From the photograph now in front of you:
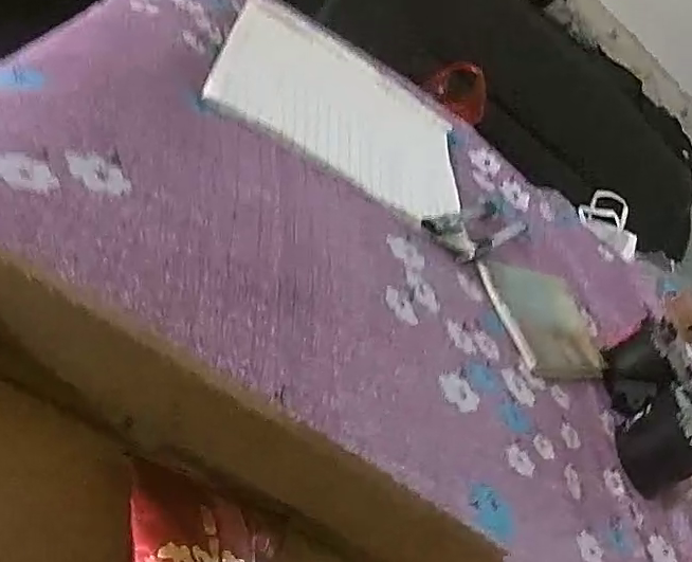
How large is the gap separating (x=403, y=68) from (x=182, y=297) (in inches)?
46.65

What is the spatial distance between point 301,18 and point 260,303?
0.333 m

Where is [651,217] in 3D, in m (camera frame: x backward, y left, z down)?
(-1.524, -0.777, -0.190)

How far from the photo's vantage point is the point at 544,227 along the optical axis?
540mm

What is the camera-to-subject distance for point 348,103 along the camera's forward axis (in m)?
0.444

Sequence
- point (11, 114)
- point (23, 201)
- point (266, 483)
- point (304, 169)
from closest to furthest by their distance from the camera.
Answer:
point (266, 483) → point (23, 201) → point (11, 114) → point (304, 169)

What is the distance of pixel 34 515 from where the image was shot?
13.8cm

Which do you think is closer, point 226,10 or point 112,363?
point 112,363

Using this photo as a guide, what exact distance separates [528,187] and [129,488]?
472 millimetres

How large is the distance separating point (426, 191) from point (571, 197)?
1162mm

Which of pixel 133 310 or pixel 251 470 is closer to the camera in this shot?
pixel 251 470

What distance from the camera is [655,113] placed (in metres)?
1.504

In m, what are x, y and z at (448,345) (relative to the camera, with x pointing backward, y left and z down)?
(-0.333, -0.053, 0.031)

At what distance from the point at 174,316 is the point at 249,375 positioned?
0.033 meters

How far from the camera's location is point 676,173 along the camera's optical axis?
150.8 cm

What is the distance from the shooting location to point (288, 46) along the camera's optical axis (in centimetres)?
44.9

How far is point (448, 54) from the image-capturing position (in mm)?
1315

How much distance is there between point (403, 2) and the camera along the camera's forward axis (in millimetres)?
1265

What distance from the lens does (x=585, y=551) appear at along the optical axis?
30.1 centimetres

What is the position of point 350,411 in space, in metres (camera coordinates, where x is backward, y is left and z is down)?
(-0.247, -0.002, 0.049)

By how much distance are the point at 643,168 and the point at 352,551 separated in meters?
1.536

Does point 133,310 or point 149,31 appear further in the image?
point 149,31

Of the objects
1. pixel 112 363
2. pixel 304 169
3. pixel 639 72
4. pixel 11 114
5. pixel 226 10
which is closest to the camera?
pixel 112 363
